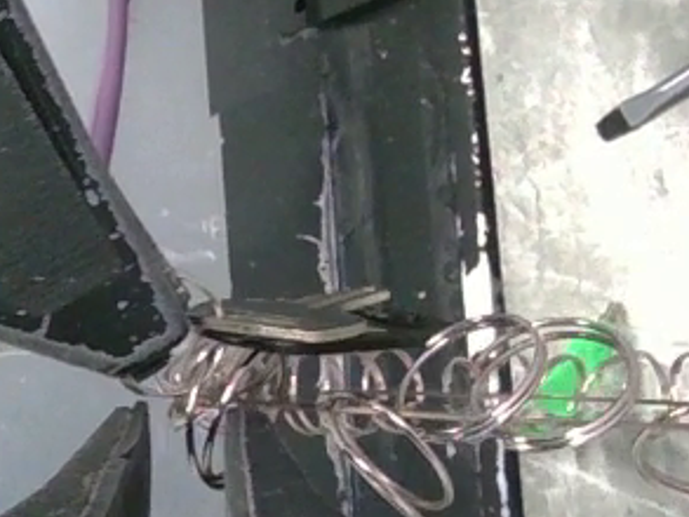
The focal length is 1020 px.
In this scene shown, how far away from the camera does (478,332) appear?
0.343 m

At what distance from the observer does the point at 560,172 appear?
1.098 feet

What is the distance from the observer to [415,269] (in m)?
0.364

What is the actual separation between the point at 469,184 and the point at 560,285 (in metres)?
0.049

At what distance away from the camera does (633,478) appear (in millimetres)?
308

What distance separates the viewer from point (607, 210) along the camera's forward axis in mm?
323

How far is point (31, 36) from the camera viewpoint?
0.401ft

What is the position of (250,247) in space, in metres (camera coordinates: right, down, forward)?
(-0.039, -0.004, 0.411)

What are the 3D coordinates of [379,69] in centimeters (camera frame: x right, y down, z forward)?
(1.2, -6.9, 38.3)

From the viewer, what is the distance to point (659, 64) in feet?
1.045

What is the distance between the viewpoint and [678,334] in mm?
305

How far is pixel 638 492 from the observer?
0.307m

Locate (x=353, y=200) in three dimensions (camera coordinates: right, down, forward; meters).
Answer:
(0.002, -0.021, 0.382)
